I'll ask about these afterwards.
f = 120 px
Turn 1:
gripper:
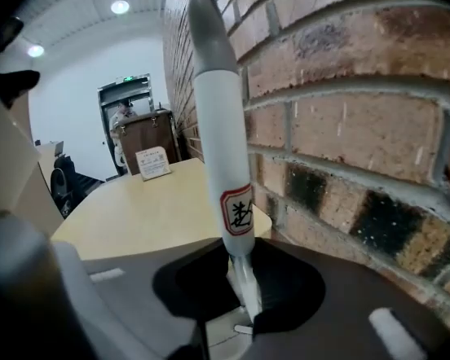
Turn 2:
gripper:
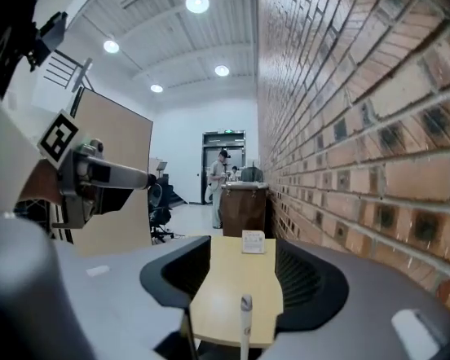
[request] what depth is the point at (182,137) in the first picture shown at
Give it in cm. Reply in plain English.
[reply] The camera sees the point at (182,137) in the first picture shown at a depth of 116.0 centimetres.
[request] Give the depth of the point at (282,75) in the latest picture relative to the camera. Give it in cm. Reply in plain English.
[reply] The image puts the point at (282,75) in the latest picture at a depth of 60.7 centimetres.
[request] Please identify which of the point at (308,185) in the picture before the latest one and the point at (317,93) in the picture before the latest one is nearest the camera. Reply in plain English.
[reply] Of the point at (308,185) in the picture before the latest one and the point at (317,93) in the picture before the latest one, the one in front from the camera's view is the point at (317,93) in the picture before the latest one.
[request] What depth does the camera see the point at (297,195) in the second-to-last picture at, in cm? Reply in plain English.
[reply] From where the picture was taken, the point at (297,195) in the second-to-last picture is about 11.5 centimetres away.
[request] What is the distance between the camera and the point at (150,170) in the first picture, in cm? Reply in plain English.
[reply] The point at (150,170) in the first picture sits 45.3 centimetres from the camera.
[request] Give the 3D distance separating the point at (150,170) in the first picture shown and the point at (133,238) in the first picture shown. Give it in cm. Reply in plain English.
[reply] In the real scene, the point at (150,170) in the first picture shown and the point at (133,238) in the first picture shown are separated by 32.8 centimetres, point to point.
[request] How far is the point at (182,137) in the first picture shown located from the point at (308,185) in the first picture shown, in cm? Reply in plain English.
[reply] Straight-line distance, the point at (182,137) in the first picture shown to the point at (308,185) in the first picture shown: 124.4 centimetres.
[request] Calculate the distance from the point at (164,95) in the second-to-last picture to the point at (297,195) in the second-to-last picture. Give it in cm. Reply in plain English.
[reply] Taking depth into account, the point at (164,95) in the second-to-last picture and the point at (297,195) in the second-to-last picture are 500.0 centimetres apart.
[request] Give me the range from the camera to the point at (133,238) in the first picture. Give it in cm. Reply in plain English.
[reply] By my estimate, the point at (133,238) in the first picture is 18.2 centimetres from the camera.
